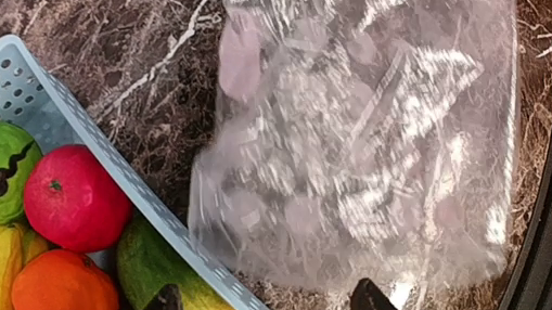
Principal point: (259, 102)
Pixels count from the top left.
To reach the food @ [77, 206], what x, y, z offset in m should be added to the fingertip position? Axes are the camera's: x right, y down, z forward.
(-0.112, 0.009, 0.107)
